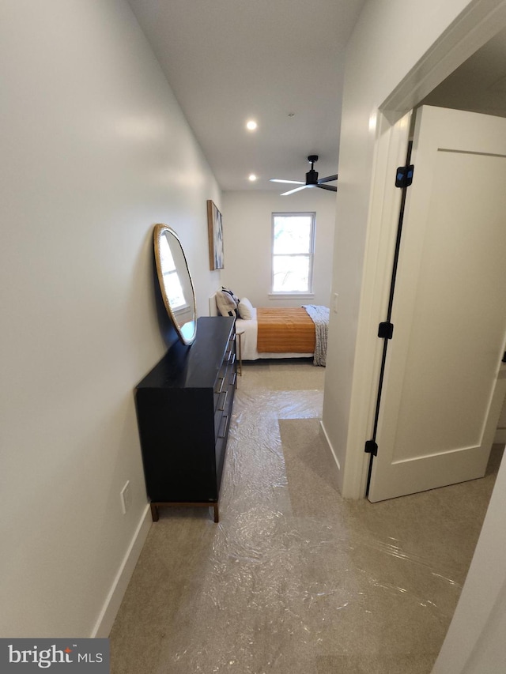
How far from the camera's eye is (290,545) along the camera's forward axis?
1.37m

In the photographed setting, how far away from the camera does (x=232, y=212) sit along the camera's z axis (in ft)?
16.4

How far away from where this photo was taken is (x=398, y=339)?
1.36 meters

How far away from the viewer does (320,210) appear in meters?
5.03

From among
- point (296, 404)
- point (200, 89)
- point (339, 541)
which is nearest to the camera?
point (339, 541)

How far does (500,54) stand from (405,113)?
71 cm

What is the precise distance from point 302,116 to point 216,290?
7.57 ft

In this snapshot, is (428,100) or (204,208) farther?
(204,208)

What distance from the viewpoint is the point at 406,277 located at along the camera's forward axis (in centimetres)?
128

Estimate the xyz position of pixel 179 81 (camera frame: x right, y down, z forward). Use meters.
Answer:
(-0.49, -1.71, 1.78)

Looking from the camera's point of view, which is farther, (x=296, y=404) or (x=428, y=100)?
(x=296, y=404)

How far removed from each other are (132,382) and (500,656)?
4.62ft

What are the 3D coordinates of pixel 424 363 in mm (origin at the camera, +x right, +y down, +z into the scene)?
(924, 141, 1438)

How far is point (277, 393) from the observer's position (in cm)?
294

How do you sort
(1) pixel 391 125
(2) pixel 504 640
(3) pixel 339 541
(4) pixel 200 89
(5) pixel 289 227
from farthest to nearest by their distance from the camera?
(5) pixel 289 227, (4) pixel 200 89, (3) pixel 339 541, (1) pixel 391 125, (2) pixel 504 640

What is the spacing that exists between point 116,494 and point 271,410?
1683 millimetres

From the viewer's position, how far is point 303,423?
2410 millimetres

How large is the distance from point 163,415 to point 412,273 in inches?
54.7

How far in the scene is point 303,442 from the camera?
2178 mm

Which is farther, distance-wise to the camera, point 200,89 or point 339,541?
point 200,89

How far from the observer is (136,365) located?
1315 millimetres

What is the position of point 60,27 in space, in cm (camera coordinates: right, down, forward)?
(-58, -93, 80)

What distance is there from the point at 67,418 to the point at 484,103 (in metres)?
2.64
